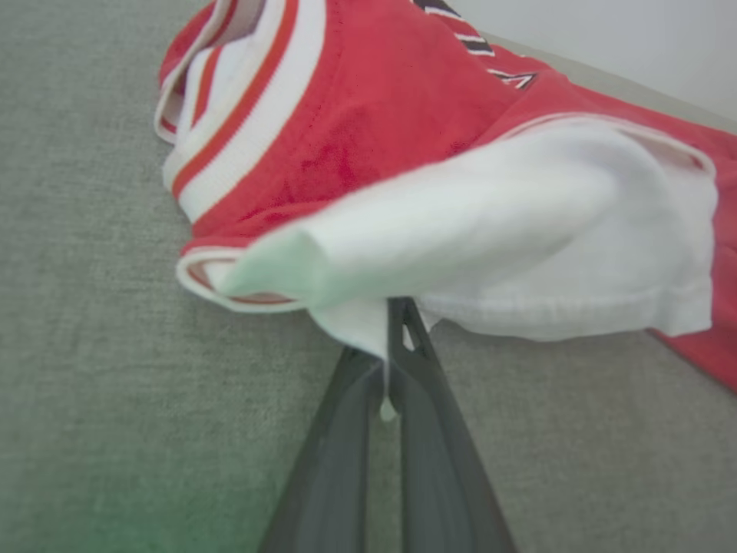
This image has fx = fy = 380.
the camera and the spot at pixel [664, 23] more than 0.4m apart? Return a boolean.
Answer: true
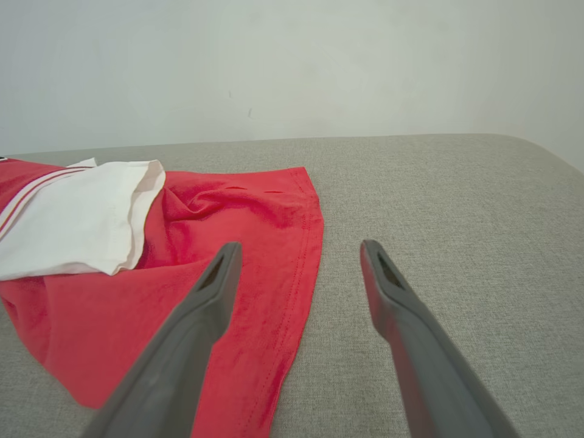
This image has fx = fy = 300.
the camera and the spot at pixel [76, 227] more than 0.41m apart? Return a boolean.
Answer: false
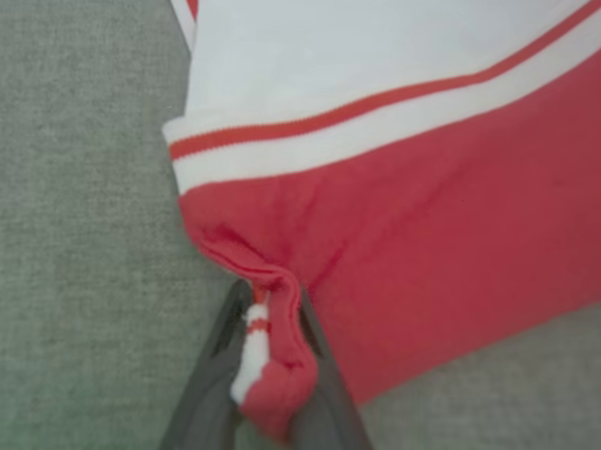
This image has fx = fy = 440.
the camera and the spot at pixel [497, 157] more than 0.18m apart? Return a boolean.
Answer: false
